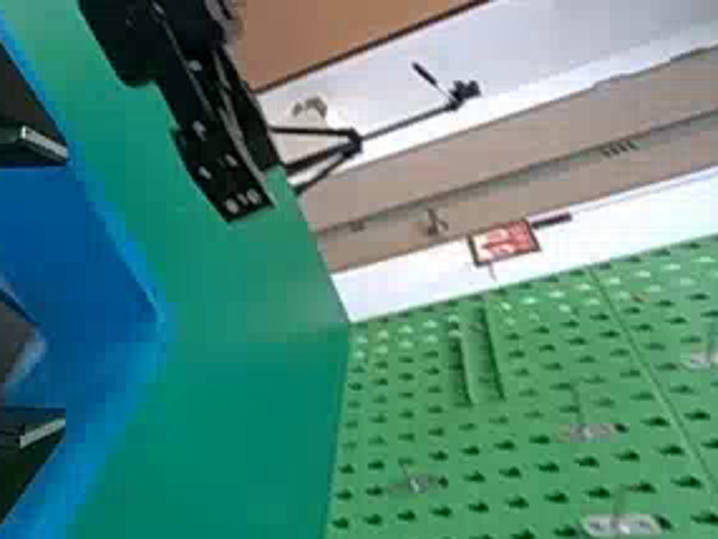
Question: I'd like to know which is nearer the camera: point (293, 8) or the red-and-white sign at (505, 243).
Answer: The red-and-white sign at (505, 243) is closest.

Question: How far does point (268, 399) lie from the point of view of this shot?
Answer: I'd say 0.736 m.

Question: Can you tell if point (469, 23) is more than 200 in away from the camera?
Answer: No.

